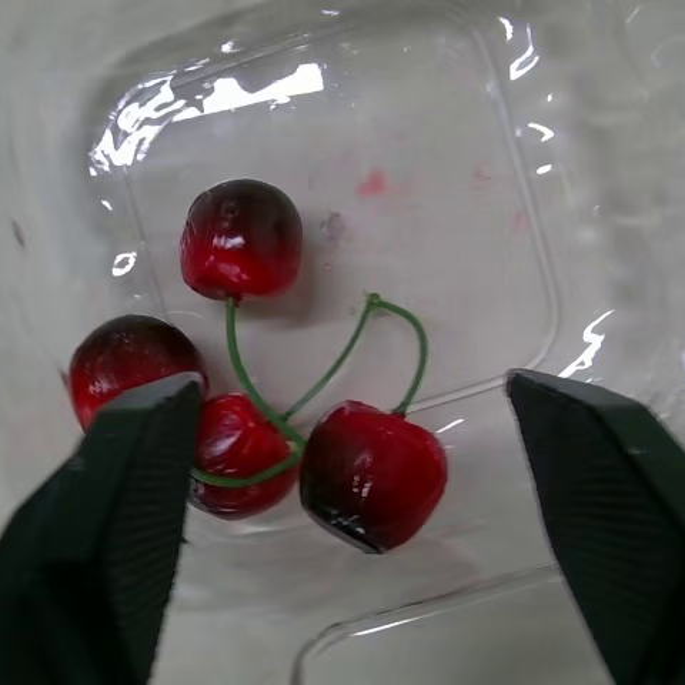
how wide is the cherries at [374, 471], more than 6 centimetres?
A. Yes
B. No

B. No

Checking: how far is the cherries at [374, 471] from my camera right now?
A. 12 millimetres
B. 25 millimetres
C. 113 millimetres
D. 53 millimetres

C. 113 millimetres

